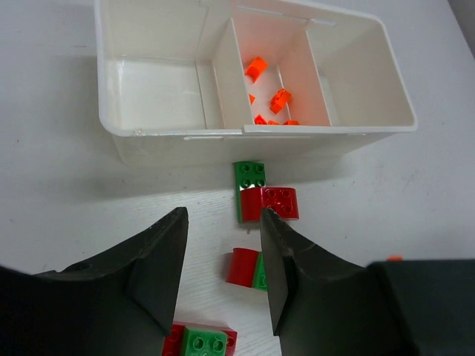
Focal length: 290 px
Looking at the image, is the green-and-red brick at (263,196) situated on the gripper's left or right? Use a full sentence.
Answer: To grasp the green-and-red brick at (263,196), the jaws have to slide right.
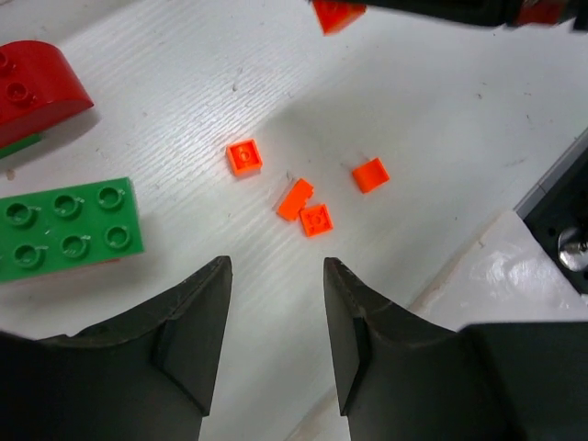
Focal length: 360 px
Looking at the image, is the green brick at (69,227) situated on the gripper's left or right? Use a full sentence.
Answer: To grasp the green brick at (69,227), the jaws have to slide left.
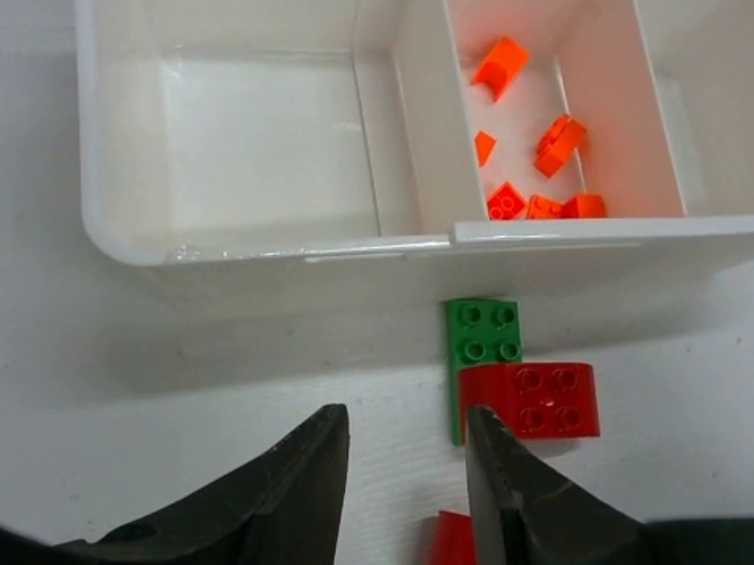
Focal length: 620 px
Looking at the image, is the green brick at (483,329) situated on the gripper's left or right? Use a full sentence.
Answer: To grasp the green brick at (483,329), the jaws have to slide right.
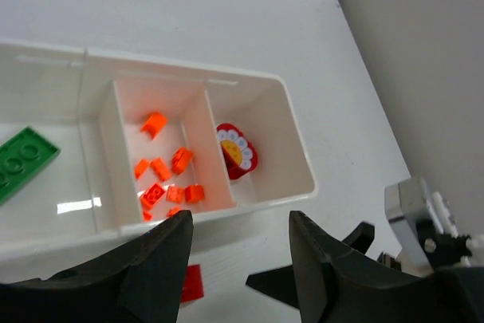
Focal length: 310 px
Looking at the image, is the flat green plate at (24,161) situated on the gripper's left or right? Use a full sentence.
Answer: To grasp the flat green plate at (24,161), the jaws have to slide left.
